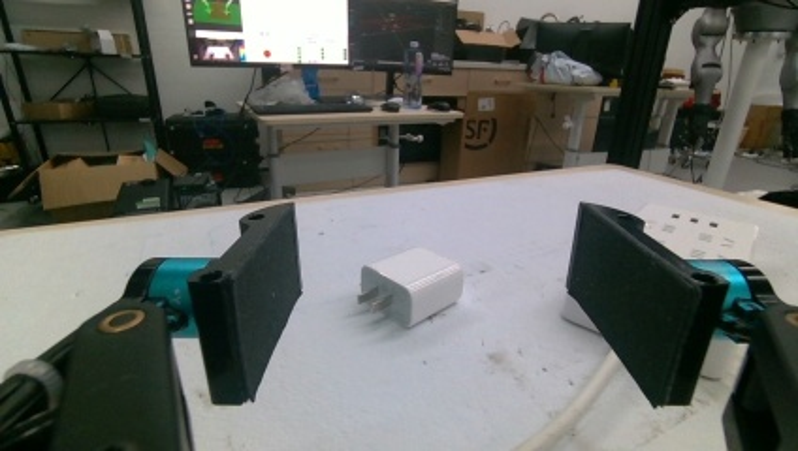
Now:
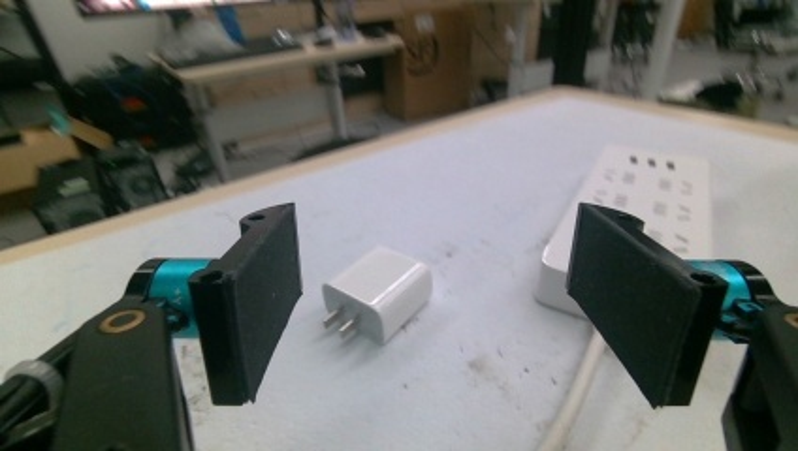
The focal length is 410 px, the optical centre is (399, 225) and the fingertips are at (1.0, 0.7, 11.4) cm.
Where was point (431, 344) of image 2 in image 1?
[455, 335]
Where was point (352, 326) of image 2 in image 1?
[384, 304]
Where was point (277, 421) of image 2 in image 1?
[303, 369]
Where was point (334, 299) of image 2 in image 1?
[370, 280]
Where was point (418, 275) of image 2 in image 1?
[453, 271]
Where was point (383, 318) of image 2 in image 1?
[414, 300]
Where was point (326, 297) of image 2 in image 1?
[363, 278]
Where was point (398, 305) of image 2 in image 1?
[429, 292]
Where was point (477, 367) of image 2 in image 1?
[495, 359]
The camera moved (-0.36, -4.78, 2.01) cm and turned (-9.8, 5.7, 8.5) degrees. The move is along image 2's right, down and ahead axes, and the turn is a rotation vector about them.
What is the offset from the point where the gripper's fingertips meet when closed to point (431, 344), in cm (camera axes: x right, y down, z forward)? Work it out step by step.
Same point in image 1: (455, 335)
Lens distortion: small
Without the rotation = (455, 335) rotated by (9.8, -5.7, -8.5) degrees = (423, 256)
Disparity in y = 256 - 344 = -88 px
Pixels from centre = 256 - 225 = 31 px
Depth = (focal length · move down - pixels from centre · move ahead) / disparity = (410 · (-4.78) - 31 · 2.01) / (-88) = (-1959.8 - 62.31) / (-88) = -2022.11 / (-88) = 23.0 cm
Right of the camera = (x - centre x) · depth / focal length = (431 - 399) · 23.0 / 410 = 1.8 cm
Down from the camera = (y - centre y) · depth / focal length = (344 - 225) · 23.0 / 410 = 6.7 cm
Offset = (right, down, depth) - fingertips = (1.8, 6.7, 23.0) - (1.0, 0.7, 11.4) = (0.8, 6.0, 11.6) cm
Would closing now pinch that exact spot? no
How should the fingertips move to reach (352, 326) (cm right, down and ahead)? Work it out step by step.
Same point in image 1: (384, 304)
Lens distortion: small
Without the rotation = (384, 304) rotated by (9.8, -5.7, -8.5) degrees = (350, 238)
Disparity in y = 238 - 326 = -88 px
Pixels from centre = 238 - 225 = 13 px
Depth = (focal length · move down - pixels from centre · move ahead) / disparity = (410 · (-4.78) - 13 · 2.01) / (-88) = (-1959.8 - 26.13) / (-88) = -1985.93 / (-88) = 22.6 cm
Right of the camera = (x - centre x) · depth / focal length = (352 - 399) · 22.6 / 410 = -2.6 cm
Down from the camera = (y - centre y) · depth / focal length = (326 - 225) · 22.6 / 410 = 5.6 cm
Offset = (right, down, depth) - fingertips = (-2.6, 5.6, 22.6) - (1.0, 0.7, 11.4) = (-3.6, 4.9, 11.2) cm
Would closing now pinch that exact spot? no
